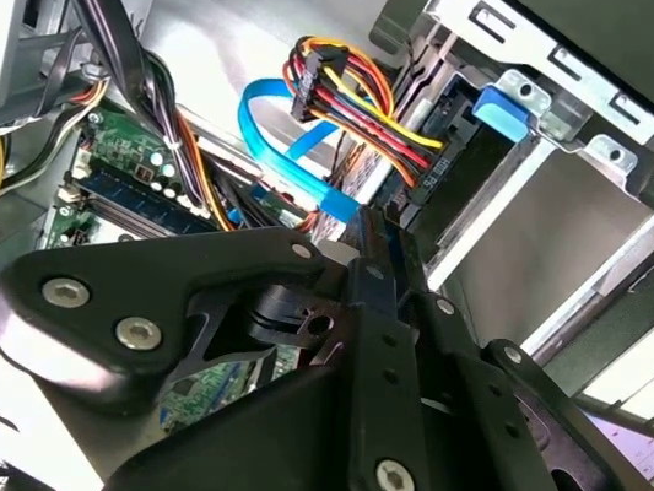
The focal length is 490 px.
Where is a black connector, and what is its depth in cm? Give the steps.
Pixel: (334, 58)
Edges: (297, 120), (334, 45)
Apparent span = √((334 - 297)² + (120 - 45)²) = 84 px
Physical span ≈ 2.5 cm
Distance = focal length × physical span / apparent span = 490 × 2.5 / 84 = 14.6 cm
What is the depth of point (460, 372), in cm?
9.9
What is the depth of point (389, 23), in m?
0.12
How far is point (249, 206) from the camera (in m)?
0.26
